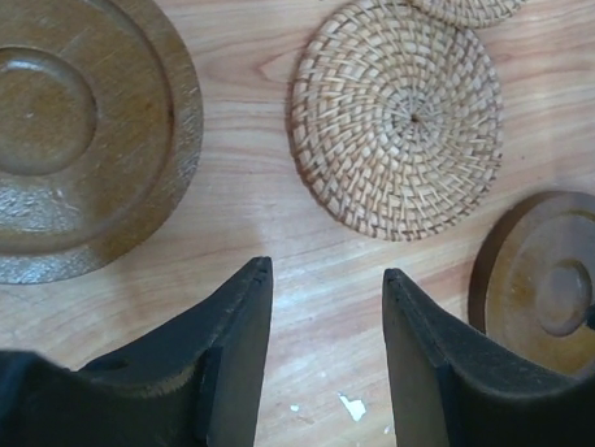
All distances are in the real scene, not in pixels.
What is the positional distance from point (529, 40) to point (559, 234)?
0.098 metres

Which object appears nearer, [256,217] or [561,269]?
[256,217]

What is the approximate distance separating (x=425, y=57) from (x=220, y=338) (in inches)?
6.81

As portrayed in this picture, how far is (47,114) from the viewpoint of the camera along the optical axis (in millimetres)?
169

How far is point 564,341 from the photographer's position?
25.5cm

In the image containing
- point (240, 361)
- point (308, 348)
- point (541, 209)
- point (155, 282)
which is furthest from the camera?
point (541, 209)

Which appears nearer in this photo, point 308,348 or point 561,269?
point 308,348

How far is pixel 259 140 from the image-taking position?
0.196 meters

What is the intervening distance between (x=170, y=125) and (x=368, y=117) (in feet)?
0.262

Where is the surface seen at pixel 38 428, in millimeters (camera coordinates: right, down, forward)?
(-19, 15, 39)

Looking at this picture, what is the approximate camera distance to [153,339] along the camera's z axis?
88mm

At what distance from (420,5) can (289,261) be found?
12.1cm

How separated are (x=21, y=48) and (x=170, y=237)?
7.8cm

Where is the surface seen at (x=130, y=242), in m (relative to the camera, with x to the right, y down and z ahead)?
(-0.059, 0.007, 0.182)

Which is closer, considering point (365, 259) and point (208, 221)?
point (208, 221)

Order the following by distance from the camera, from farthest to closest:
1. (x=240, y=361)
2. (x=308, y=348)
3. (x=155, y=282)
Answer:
(x=308, y=348)
(x=155, y=282)
(x=240, y=361)

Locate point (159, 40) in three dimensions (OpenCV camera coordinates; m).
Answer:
(-0.048, -0.063, 0.177)

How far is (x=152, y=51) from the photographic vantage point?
17.7 centimetres

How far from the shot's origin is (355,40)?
0.671 ft

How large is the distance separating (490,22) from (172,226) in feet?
0.541

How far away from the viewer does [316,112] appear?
20.1 centimetres

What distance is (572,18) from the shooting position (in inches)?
9.89

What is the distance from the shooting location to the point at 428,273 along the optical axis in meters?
0.232
